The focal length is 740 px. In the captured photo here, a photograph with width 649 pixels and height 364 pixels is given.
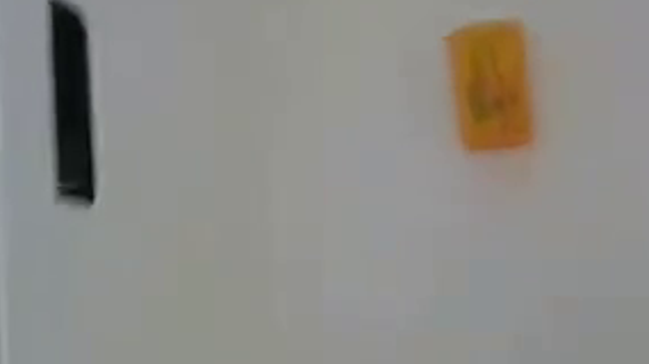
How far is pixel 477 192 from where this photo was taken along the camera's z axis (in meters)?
0.41

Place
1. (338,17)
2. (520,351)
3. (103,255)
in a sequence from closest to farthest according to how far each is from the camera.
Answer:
(103,255) < (520,351) < (338,17)

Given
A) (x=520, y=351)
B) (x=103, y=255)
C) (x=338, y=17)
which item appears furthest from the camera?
(x=338, y=17)

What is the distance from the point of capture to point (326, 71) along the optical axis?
0.45m

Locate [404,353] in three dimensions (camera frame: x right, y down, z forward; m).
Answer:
(0.045, 0.097, 0.405)

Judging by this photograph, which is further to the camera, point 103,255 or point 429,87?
point 429,87

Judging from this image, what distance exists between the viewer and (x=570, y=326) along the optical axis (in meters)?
0.38

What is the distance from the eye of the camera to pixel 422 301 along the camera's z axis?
0.40 meters

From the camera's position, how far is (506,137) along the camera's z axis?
0.41 metres

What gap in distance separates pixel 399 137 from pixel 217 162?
11.2 centimetres

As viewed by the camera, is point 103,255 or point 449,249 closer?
point 103,255

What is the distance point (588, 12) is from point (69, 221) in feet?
0.97

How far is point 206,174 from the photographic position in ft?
1.18

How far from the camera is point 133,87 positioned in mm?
315

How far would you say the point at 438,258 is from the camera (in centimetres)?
40.7

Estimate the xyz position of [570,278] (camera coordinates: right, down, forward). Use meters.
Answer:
(0.130, 0.051, 0.381)

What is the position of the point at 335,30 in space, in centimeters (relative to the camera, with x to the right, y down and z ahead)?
(0.7, -8.8, 45.0)

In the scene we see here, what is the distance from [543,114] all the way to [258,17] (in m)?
0.17

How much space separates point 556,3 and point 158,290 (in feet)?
0.88

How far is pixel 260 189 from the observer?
0.42 metres

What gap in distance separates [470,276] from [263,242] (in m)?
0.12

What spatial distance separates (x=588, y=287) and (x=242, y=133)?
20.1cm

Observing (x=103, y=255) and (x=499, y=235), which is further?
(x=499, y=235)
